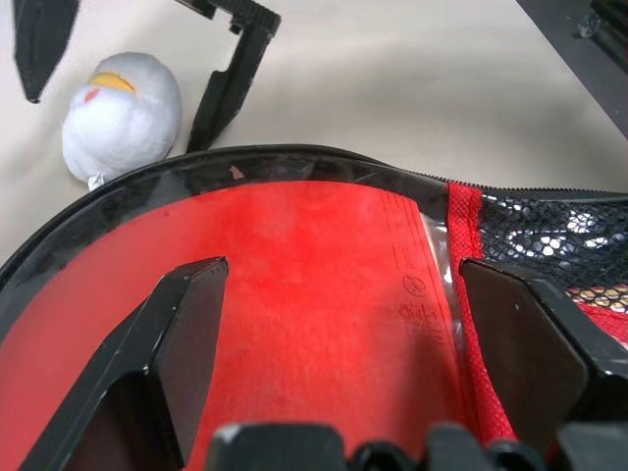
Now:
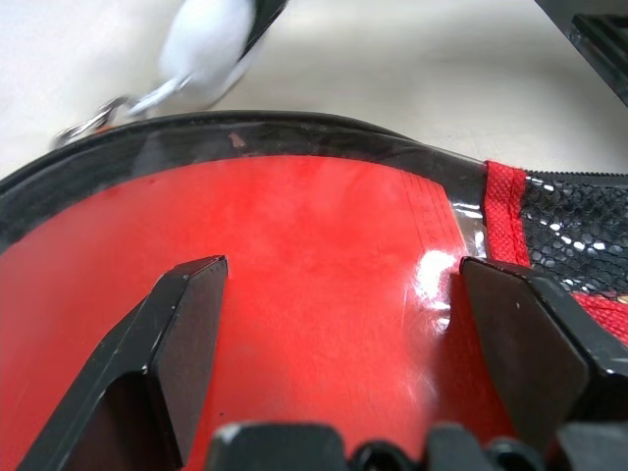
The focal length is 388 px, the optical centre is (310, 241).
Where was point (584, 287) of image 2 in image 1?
hidden
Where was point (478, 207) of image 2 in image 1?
[442, 222]
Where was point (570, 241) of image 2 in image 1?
[522, 249]
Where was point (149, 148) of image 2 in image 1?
[163, 184]
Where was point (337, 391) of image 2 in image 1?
[315, 380]
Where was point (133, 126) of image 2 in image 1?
[150, 167]
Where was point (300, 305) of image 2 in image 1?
[288, 312]
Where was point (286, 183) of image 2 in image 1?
[280, 208]
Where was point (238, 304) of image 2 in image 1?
[239, 313]
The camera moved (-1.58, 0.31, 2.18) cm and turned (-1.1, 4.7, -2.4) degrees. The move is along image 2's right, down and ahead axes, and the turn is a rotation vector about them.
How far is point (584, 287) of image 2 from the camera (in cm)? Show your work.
Match in image 1: hidden, so can't triangulate
Depth ≈ 10.4 cm
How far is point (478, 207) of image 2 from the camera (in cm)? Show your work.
Match in image 1: (442, 222)
Lens distortion: small
Corrected for the turn = (442, 222) rotated by (1.1, -4.7, 2.4) degrees = (408, 220)
Parallax in x = 408 - 478 = -70 px
Pixels from centre = 408 - 310 = 98 px
Depth = (focal length * move right - pixels from centre * move ahead) / parallax = (388 * (-1.58) - 98 * 2.18) / (-70) = (-613.04 - 213.64) / (-70) = -826.68 / (-70) = 11.8 cm
